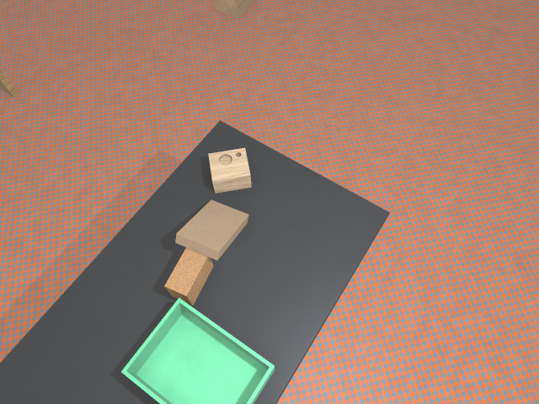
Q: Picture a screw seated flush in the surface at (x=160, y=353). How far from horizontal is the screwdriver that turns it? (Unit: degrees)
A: 89
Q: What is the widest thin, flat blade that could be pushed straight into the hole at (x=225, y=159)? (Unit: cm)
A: 3.3
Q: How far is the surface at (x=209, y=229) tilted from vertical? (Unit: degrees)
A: 59
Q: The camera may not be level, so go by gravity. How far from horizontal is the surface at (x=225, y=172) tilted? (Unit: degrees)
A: 0
